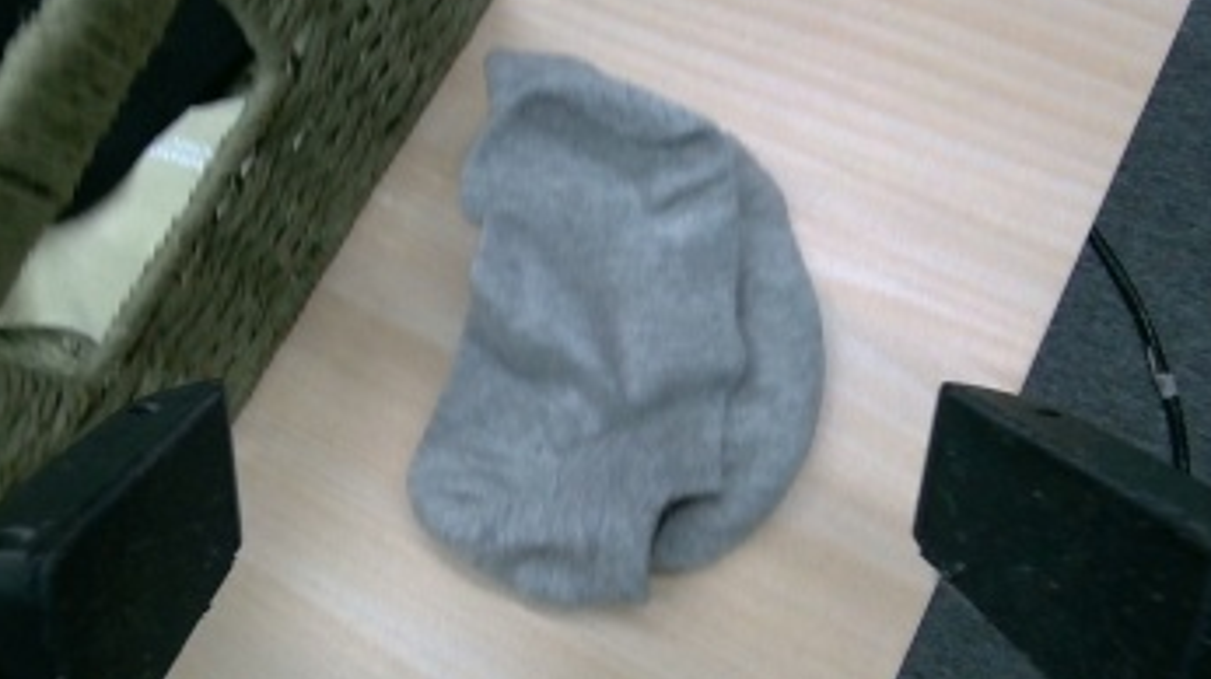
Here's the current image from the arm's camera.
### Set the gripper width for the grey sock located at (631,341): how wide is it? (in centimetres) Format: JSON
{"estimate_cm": 9.6}

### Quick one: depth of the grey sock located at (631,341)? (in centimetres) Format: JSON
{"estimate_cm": 20.3}

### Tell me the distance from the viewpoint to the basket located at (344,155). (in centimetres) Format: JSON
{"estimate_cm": 21.1}

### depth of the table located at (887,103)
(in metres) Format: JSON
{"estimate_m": 0.223}

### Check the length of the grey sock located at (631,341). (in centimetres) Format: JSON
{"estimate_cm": 13.9}

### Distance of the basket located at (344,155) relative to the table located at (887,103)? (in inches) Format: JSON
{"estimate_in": 6.3}

